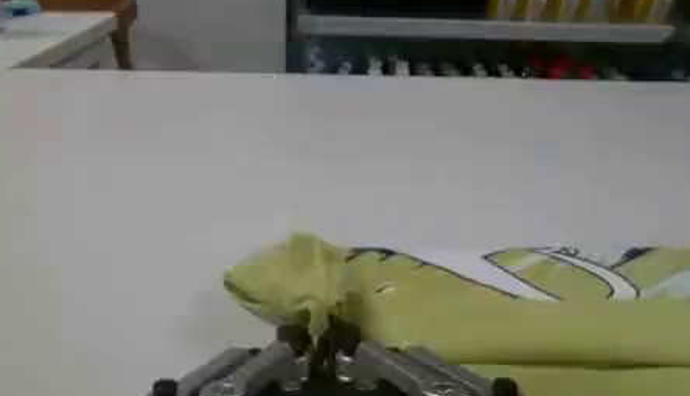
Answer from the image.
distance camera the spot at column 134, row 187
33.7 centimetres.
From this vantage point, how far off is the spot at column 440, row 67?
146.7 centimetres.
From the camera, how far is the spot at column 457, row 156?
41.4 centimetres.
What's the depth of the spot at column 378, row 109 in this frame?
50.1 centimetres.
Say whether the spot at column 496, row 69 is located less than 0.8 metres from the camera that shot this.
Nope.
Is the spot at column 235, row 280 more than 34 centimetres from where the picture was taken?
Nope.
